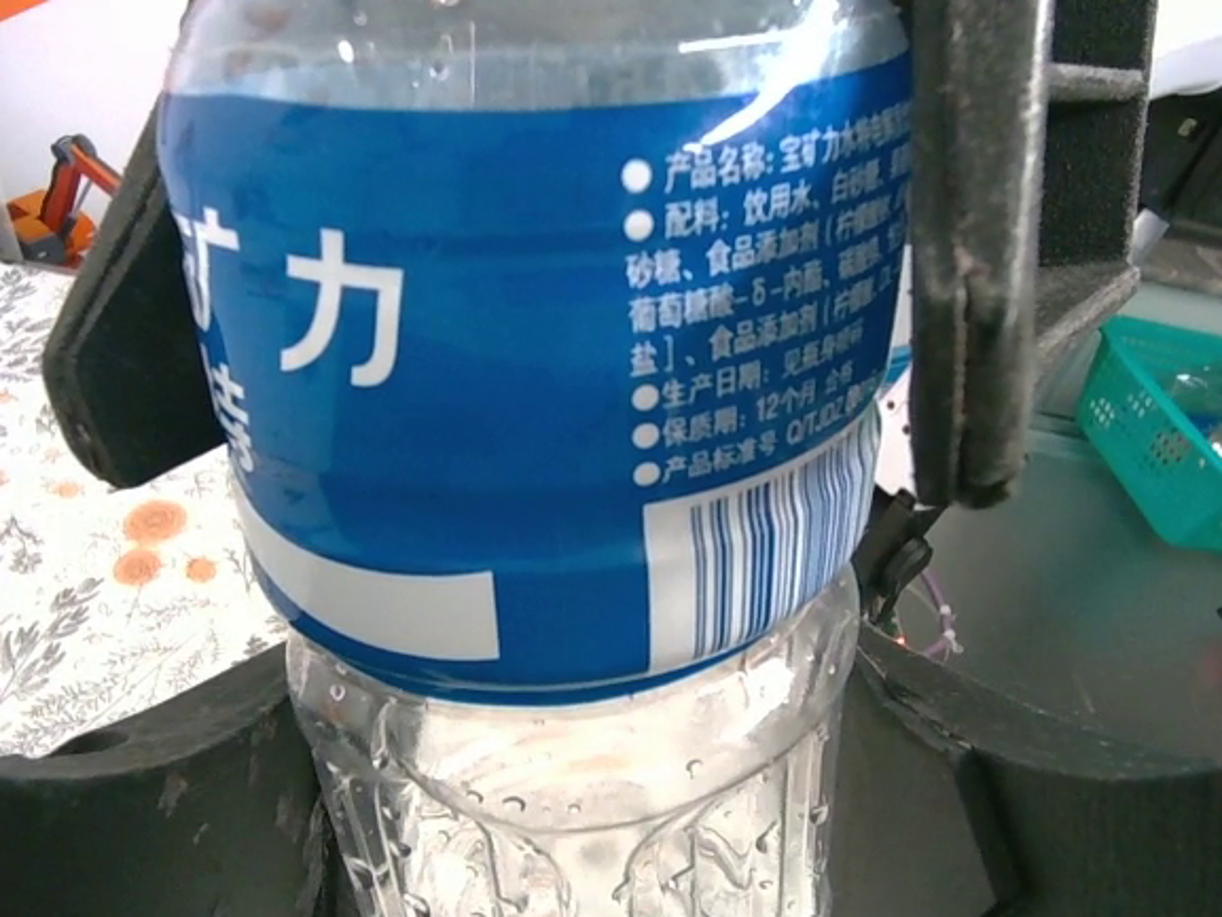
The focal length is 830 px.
1. Would the blue label near (x=547, y=365) make it through a 1.5 inches-wide passage? Return JSON.
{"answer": false}
2. Find the depth of the blue label near (x=547, y=365). Answer in inches. Return JSON.
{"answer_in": 2}
3. Depth to the bottle near (x=543, y=244), please. Answer in inches. Return JSON.
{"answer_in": 2}
